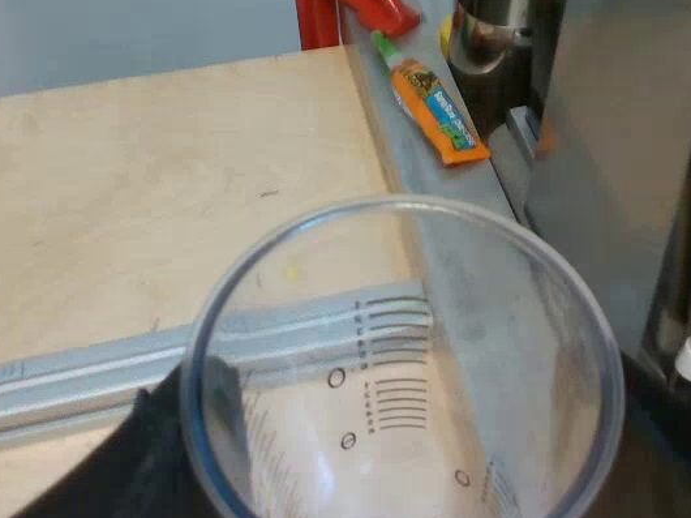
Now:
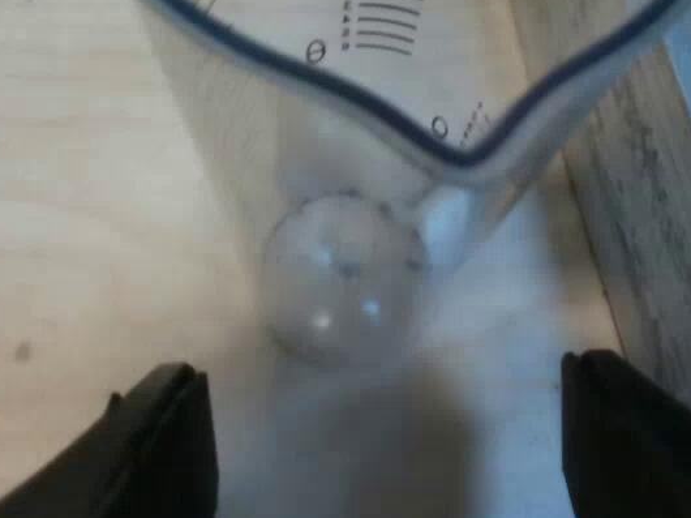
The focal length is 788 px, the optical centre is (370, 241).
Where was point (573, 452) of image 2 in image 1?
on the gripper
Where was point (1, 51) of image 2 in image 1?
hidden
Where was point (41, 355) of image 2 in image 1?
out of view
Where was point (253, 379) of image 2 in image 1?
out of view
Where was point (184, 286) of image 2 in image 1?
out of view
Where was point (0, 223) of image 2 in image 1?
out of view
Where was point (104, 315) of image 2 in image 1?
out of view
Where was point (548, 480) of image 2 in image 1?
out of view
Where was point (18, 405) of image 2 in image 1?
out of view
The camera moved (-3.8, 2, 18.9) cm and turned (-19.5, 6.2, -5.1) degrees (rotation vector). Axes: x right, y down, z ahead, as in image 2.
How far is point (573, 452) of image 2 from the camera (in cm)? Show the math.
Same point in image 1: it moves with the camera, so can't triangulate
Depth by eye ≈ 11.8 cm
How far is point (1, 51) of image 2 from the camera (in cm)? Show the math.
Same point in image 1: hidden, so can't triangulate
Depth by eye ≈ 18.0 cm
